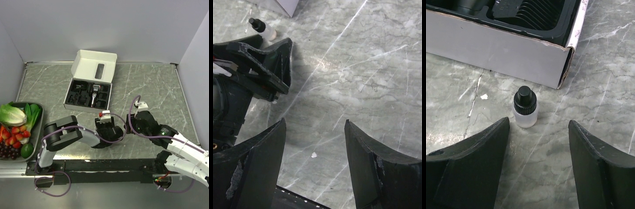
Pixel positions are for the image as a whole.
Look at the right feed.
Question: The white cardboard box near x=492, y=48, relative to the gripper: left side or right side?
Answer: left

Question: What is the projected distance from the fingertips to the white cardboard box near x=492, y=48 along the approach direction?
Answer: 0.044 m

